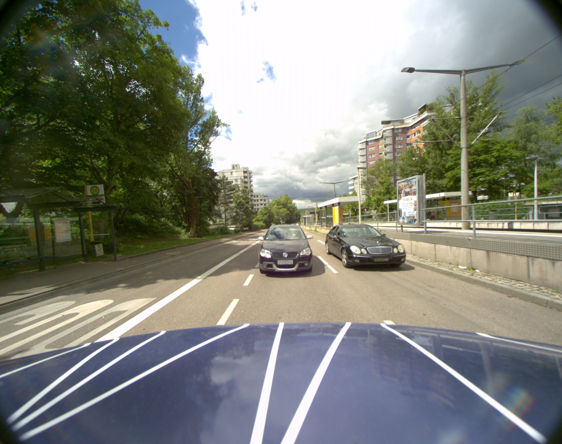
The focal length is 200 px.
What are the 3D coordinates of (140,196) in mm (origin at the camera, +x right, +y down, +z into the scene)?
(-12020, -2309, 16788)

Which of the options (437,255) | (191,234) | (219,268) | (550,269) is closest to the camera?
(550,269)

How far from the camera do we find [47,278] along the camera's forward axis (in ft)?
21.4

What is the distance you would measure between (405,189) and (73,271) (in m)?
13.4

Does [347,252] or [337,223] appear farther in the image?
[337,223]

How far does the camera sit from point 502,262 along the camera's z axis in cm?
436

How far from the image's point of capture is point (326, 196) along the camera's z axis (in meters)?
40.7

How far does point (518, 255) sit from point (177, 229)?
2613 centimetres

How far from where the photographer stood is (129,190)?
16.7 metres

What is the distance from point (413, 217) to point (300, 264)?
487cm

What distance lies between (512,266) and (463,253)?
1179mm

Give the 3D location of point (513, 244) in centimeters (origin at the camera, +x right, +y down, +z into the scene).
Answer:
(583, 50, 497)

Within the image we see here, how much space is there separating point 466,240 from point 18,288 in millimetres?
13221

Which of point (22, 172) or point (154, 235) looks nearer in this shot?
point (22, 172)

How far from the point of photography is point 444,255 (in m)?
5.94

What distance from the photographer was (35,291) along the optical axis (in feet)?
16.8

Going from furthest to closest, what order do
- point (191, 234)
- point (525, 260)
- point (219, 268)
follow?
point (191, 234)
point (219, 268)
point (525, 260)

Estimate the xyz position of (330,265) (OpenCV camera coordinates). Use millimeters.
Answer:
(1935, 1613, 7825)

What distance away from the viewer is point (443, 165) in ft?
135

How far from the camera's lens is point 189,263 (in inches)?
353

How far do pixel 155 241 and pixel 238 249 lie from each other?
381 inches

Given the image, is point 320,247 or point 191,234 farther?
point 191,234

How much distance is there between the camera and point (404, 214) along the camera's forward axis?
803cm
